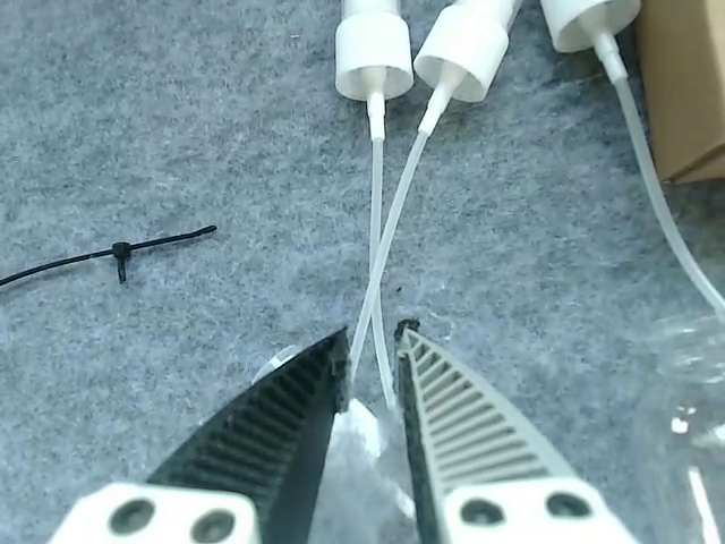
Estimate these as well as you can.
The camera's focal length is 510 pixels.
### How far away does the spot at pixel x=615, y=283 sit from the point where this was shot in cm?
14.7 cm

### How far from the camera would you say the spot at pixel x=595, y=162 is in cm?
15.0 cm

### Depth reading at the spot at pixel x=34, y=450 in cm?
17.8 cm

### Estimate, in the real 3D scene, the distance from the spot at pixel x=595, y=162 to the spot at pixel x=615, y=283. Give it in cm.
3.6 cm

